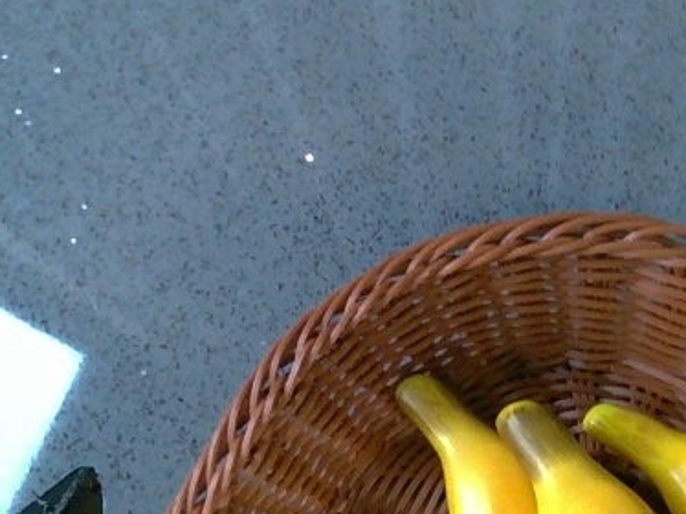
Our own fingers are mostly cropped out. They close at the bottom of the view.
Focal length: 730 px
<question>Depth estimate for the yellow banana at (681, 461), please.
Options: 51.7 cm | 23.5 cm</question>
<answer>23.5 cm</answer>
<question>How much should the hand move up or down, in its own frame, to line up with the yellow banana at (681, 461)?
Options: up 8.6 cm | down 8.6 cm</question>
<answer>down 8.6 cm</answer>
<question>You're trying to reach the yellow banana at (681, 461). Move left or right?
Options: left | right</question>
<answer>right</answer>
